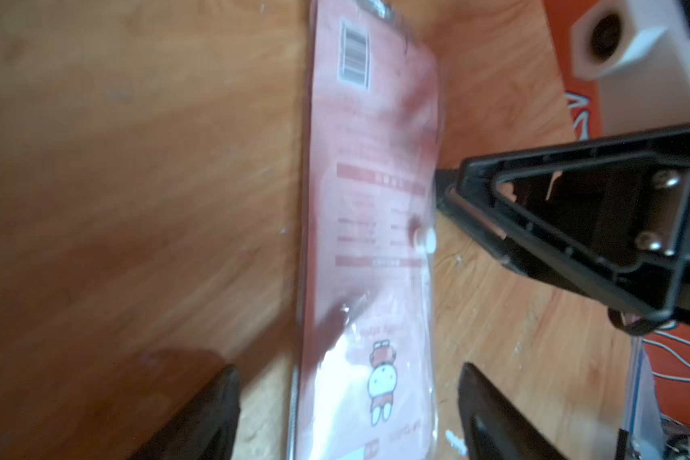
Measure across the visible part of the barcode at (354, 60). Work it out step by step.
Physical size ≈ 2.7 cm
Opposite edges: (353, 83), (356, 28)
Size in pixels = √((356 − 353)² + (83 − 28)²) = 55 px
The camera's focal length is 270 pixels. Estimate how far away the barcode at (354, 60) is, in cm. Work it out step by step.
Distance = focal length × physical size / size in pixels = 270 × 2.7 / 55 = 13.3 cm
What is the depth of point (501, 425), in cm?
6.8
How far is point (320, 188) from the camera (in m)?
0.116
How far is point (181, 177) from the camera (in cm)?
8.9
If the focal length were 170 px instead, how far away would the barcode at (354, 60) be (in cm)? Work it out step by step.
Distance = focal length × physical size / size in pixels = 170 × 2.7 / 55 = 8.3 cm
